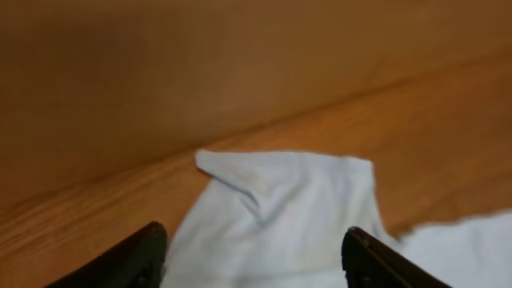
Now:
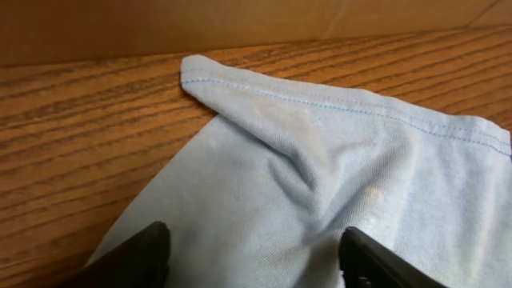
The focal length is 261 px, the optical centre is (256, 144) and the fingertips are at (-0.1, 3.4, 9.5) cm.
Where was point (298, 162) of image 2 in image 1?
[252, 195]
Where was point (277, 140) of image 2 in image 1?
[240, 186]
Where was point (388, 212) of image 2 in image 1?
[295, 211]
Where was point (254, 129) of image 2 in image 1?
[230, 182]
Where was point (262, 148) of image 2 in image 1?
[236, 190]
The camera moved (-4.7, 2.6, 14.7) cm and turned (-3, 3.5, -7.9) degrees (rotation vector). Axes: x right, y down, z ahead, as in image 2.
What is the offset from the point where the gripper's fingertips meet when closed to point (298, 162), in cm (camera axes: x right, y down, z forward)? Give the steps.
Match in image 1: (252, 195)
Lens distortion: small
Without the rotation = (252, 195) rotated by (3, -3.5, 7.9) degrees = (230, 179)
Parallax in x = 230 - 298 = -68 px
Pixels from centre = 230 - 256 = -26 px
Depth = (focal length * move right - pixels from centre * move ahead) / parallax = (261 * (-4.7) - (-26) * 14.7) / (-68) = (-1226.7 - (-382.2)) / (-68) = -844.5 / (-68) = 12.4 cm
Right of the camera = (x - centre x) * depth / focal length = (298 - 256) * 12.4 / 261 = 2.0 cm
Down from the camera = (y - centre y) * depth / focal length = (162 - 144) * 12.4 / 261 = 0.9 cm
Offset = (right, down, depth) - fingertips = (2.0, 0.9, 12.4) - (-0.1, 3.4, 9.5) = (2.1, -2.5, 2.9) cm
Would closing now pinch that exact spot? no
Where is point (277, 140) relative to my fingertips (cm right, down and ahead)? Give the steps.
Match in image 1: (240, 186)
Lens distortion: small
Without the rotation = (240, 186) rotated by (3, -3.5, 7.9) degrees = (219, 169)
Parallax in x = 219 - 277 = -58 px
Pixels from centre = 219 - 256 = -37 px
Depth = (focal length * move right - pixels from centre * move ahead) / parallax = (261 * (-4.7) - (-37) * 14.7) / (-58) = (-1226.7 - (-543.9)) / (-58) = -682.8 / (-58) = 11.8 cm
Right of the camera = (x - centre x) * depth / focal length = (277 - 256) * 11.8 / 261 = 0.9 cm
Down from the camera = (y - centre y) * depth / focal length = (140 - 144) * 11.8 / 261 = -0.2 cm
Offset = (right, down, depth) - fingertips = (0.9, -0.2, 11.8) - (-0.1, 3.4, 9.5) = (1.0, -3.6, 2.3) cm
Would closing now pinch that exact spot? no
